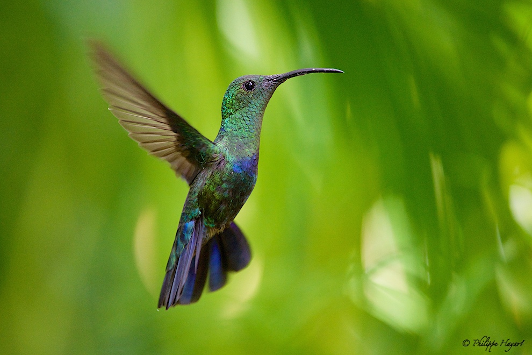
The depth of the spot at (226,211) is two hundred thirty-three millimetres.
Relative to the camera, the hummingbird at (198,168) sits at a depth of two hundred forty-four millimetres.
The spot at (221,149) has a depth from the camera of two hundred thirty-seven millimetres.
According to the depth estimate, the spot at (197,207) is two hundred forty-two millimetres from the camera.
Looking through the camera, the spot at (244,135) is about two hundred thirty-two millimetres away.
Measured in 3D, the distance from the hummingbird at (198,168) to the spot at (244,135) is twenty-five millimetres.
